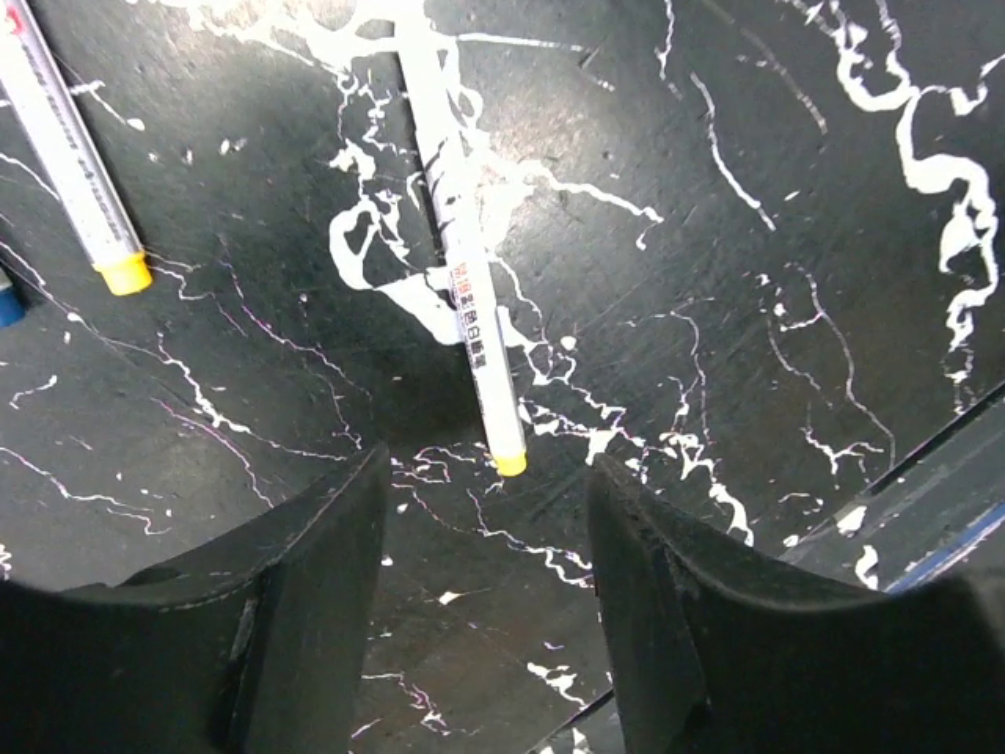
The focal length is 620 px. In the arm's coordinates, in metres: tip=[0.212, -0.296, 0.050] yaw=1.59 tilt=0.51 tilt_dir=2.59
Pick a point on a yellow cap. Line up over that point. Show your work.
Yellow cap: at (127, 275)
Going straight down, the gripper lands at: (451, 396)
Error right in the image: about -0.073 m
Error up in the image: about 0.045 m
Image right, in the arm's axes = (cos(yaw), sin(yaw)) = (cos(1.59), sin(1.59)) = (-0.019, 1.000)
Image up, in the arm's axes = (-sin(yaw), cos(yaw)) = (-1.000, -0.019)
Move = error right * image right + error up * image up = -0.073 * (-0.019, 1.000) + 0.045 * (-1.000, -0.019) = (-0.044, -0.074) m
Target = tip + move = (0.212, -0.296) + (-0.044, -0.074) = (0.168, -0.370) m
Length of the move = sqrt((-0.044)^2 + (-0.074)^2) = 0.086 m
Lined up already (within 0.02 m)? 0.086 >= 0.02, so no
